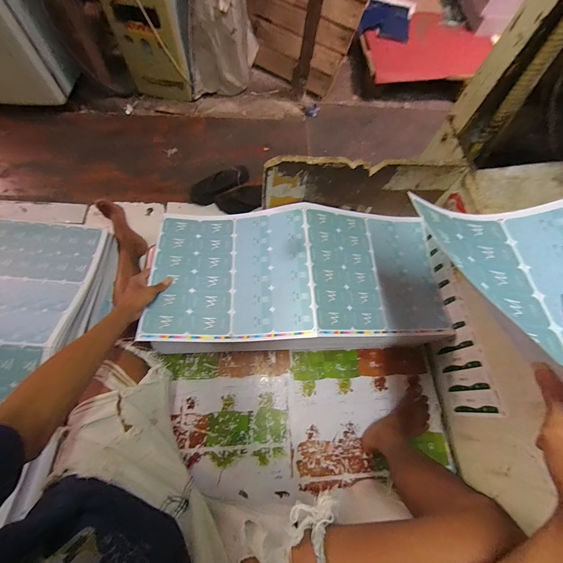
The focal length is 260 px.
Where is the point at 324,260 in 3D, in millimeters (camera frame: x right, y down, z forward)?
(110, -54, 680)

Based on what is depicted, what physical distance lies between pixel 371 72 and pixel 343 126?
0.987 feet

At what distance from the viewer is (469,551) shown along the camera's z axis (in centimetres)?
26.6

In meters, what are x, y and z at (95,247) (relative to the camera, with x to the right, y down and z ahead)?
(-0.595, -0.110, 0.839)

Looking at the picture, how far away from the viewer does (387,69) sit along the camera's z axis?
1428mm

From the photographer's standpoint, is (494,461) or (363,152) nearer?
(494,461)

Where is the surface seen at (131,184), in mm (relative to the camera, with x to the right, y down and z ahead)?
(-664, -431, 1162)

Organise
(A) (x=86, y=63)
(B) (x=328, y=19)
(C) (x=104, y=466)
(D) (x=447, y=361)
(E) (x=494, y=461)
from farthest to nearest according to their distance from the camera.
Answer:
1. (B) (x=328, y=19)
2. (A) (x=86, y=63)
3. (D) (x=447, y=361)
4. (E) (x=494, y=461)
5. (C) (x=104, y=466)

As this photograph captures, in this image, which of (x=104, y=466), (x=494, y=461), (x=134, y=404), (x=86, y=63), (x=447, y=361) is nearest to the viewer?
(x=104, y=466)

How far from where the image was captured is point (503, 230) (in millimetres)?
491

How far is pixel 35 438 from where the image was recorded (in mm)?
321

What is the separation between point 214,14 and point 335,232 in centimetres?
107.1

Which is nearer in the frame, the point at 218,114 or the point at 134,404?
the point at 134,404

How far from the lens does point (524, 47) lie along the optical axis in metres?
0.510

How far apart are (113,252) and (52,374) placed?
637 mm

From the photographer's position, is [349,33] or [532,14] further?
[349,33]

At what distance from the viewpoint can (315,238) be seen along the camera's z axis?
693mm

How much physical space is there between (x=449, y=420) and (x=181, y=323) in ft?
2.477

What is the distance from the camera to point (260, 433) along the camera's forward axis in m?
0.698

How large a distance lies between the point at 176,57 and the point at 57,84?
0.502 metres

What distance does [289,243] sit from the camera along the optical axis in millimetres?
690

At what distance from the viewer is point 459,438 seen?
2.252 feet

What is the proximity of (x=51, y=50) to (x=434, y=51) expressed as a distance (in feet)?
6.047
